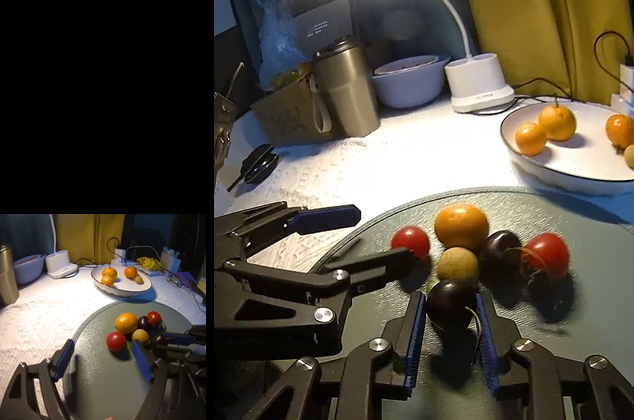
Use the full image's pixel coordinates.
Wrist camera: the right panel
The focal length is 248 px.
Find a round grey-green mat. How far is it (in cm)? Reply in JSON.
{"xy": [633, 312], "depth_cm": 11.2}
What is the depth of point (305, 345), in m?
0.077
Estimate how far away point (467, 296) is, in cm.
11.5
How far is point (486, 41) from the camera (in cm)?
32.3
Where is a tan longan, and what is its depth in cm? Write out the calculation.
Position in the image: (457, 267)
Edges: (437, 262), (478, 267)
Span in pixels = sqrt((478 - 437)^2 + (267 - 262)^2) = 41 px
Physical span ≈ 2.4 cm
Distance from the camera = focal length * physical span / span in pixels = 248 * 2.4 / 41 = 14.5 cm
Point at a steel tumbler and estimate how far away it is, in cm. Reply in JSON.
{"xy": [345, 90], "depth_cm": 29.1}
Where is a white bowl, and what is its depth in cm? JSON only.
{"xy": [409, 80], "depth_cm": 33.3}
